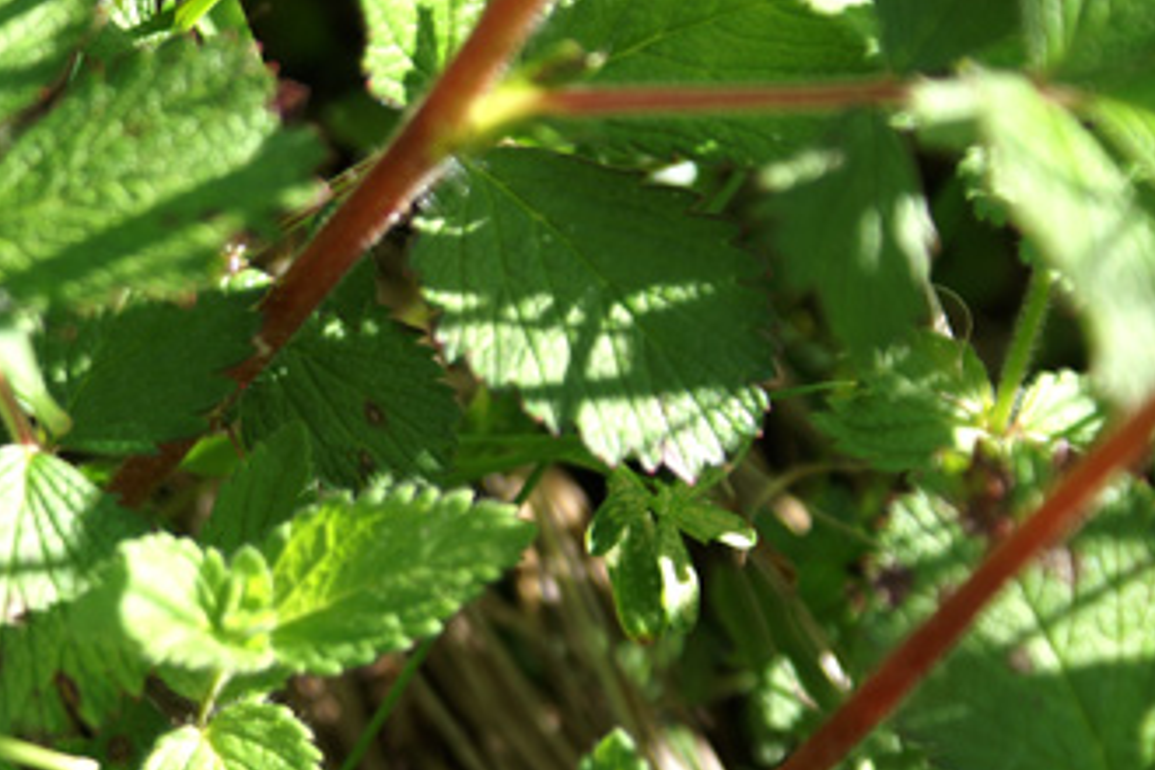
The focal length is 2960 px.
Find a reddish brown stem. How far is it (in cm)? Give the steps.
Position in the image: (715, 99)
Opposite edges: (523, 106), (908, 92)
Apparent span = √((908 - 523)² + (106 - 92)²) = 385 px
Real span ≈ 2.7 cm
Distance from the camera = focal length · real span / apparent span = 2960 · 2.7 / 385 = 20.8 cm
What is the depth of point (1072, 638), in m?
0.23
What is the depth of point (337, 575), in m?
0.23
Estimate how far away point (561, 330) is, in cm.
23.7
